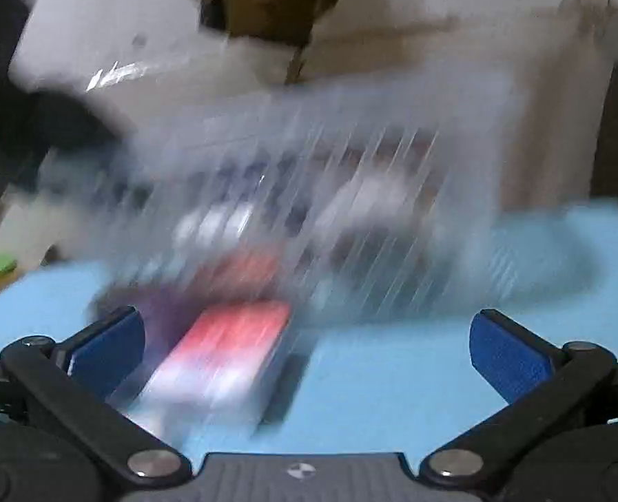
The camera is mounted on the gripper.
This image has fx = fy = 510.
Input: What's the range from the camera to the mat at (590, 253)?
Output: Depth: 312 mm.
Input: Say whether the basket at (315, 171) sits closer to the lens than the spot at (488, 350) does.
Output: Nope
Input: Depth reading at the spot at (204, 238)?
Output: Around 268 mm.
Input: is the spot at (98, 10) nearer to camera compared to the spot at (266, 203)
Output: Nope
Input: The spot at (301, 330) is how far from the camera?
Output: Close to 284 mm.
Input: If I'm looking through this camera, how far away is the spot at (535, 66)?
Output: 1098 mm from the camera.
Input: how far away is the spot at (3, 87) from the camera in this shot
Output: About 201 mm.
